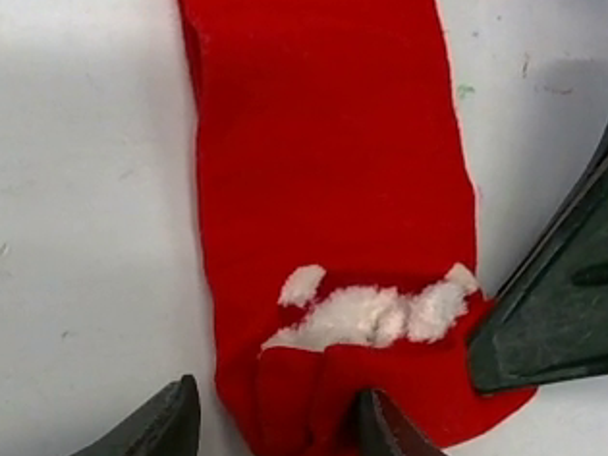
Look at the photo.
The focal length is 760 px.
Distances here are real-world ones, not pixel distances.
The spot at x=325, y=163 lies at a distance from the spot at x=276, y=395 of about 0.06 m.
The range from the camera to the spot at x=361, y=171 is 0.19 m.
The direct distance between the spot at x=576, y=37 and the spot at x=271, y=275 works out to 0.15 m.
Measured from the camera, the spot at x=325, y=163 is 0.19 m away.
